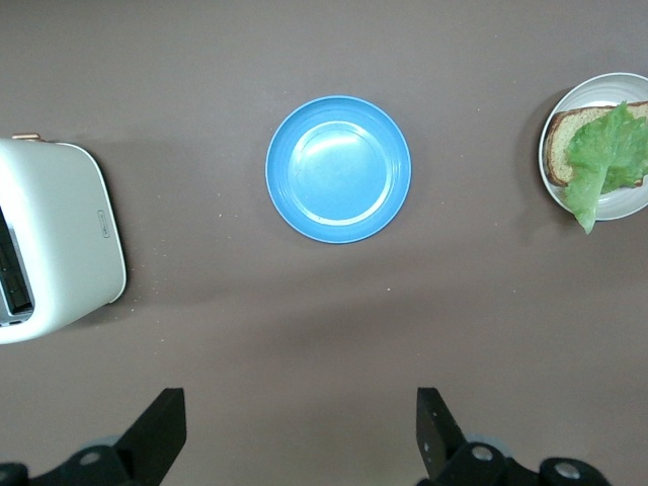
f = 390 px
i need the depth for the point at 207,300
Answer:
59.1 cm
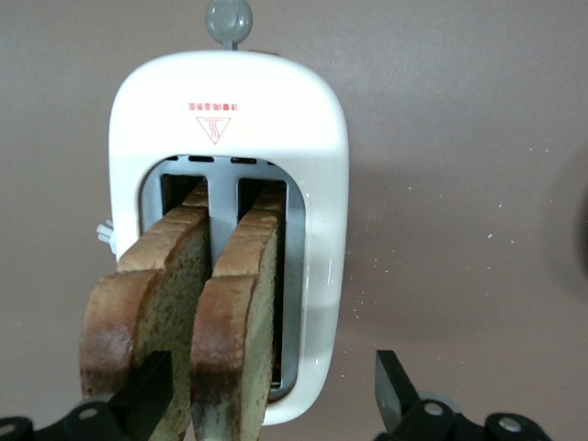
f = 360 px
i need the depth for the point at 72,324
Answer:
40.6 cm
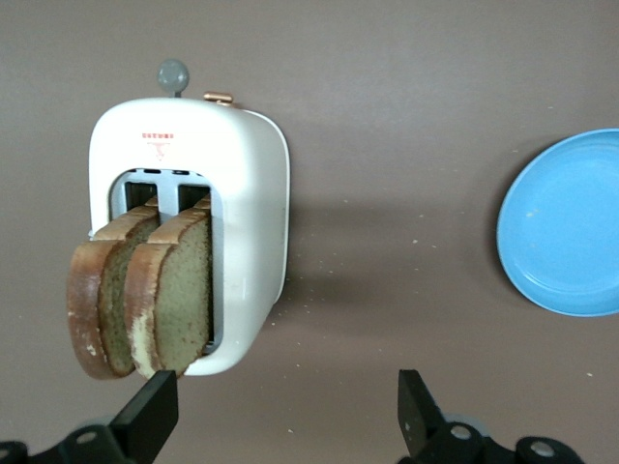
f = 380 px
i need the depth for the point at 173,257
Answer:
23.6 cm
